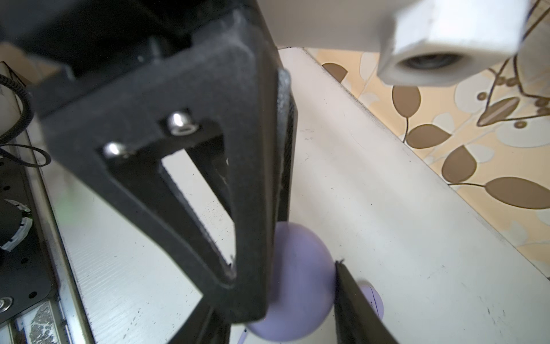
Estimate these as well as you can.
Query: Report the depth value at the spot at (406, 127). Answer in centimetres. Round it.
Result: About 58 centimetres.
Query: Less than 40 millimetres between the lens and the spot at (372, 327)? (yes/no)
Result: No.
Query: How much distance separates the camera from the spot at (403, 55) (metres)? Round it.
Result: About 0.06 metres.
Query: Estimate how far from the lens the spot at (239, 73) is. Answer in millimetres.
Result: About 44 millimetres.
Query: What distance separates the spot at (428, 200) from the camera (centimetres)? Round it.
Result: About 47 centimetres.
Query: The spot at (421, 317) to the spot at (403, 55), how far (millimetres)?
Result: About 420 millimetres.
